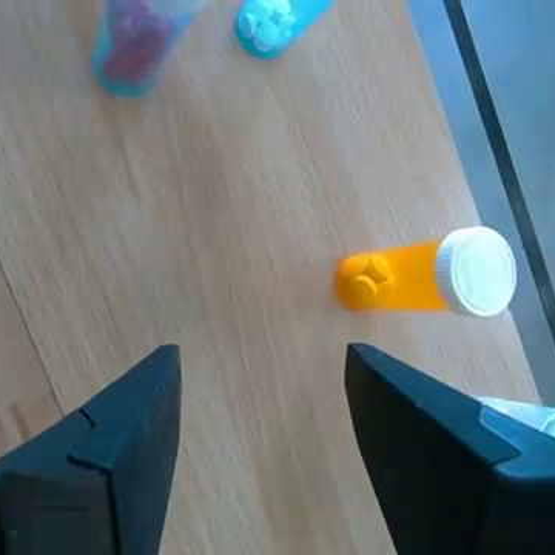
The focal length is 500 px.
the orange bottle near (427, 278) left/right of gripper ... right
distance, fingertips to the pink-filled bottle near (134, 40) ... 0.098 m
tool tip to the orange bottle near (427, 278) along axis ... 0.047 m
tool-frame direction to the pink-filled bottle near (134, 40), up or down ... up
